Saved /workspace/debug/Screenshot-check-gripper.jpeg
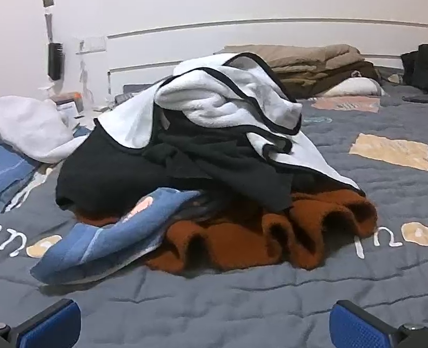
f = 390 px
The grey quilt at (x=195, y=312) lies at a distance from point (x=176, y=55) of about 1522 mm.
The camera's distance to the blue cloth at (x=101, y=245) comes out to 444 mm.
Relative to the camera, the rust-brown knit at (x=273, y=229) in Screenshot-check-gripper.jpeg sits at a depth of 475 mm.
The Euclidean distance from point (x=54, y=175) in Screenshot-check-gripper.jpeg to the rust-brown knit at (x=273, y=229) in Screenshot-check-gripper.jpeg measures 609 mm.
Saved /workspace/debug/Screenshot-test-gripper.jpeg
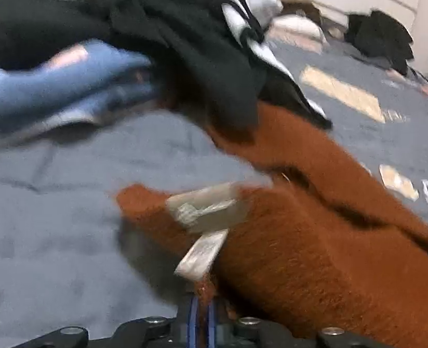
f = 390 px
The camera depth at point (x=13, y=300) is 169 mm.
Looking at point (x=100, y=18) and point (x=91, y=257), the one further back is point (x=100, y=18).
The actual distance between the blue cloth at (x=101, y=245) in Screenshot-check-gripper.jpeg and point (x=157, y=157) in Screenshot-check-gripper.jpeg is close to 195 mm.
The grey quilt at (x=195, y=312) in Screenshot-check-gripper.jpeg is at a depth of 390 mm.
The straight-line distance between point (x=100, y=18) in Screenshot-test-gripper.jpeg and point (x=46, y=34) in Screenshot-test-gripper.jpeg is 62 mm.
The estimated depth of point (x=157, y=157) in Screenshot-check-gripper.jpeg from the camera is 598 mm.
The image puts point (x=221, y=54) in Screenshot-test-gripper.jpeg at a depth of 392 mm.
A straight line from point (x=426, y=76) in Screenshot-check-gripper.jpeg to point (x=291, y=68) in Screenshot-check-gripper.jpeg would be 649 mm long.
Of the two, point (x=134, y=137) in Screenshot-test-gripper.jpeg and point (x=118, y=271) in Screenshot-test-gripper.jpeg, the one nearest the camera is point (x=118, y=271) in Screenshot-test-gripper.jpeg.
